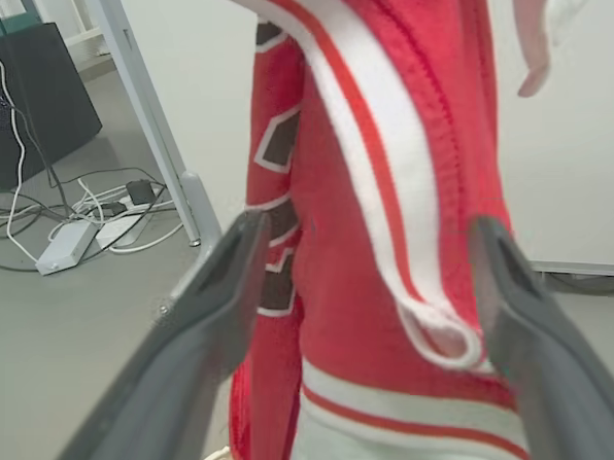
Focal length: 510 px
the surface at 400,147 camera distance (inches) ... 4
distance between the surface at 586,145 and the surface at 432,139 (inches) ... 25
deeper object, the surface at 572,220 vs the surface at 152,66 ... surface at 152,66
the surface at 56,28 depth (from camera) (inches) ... 78
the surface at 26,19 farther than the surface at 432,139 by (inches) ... 70
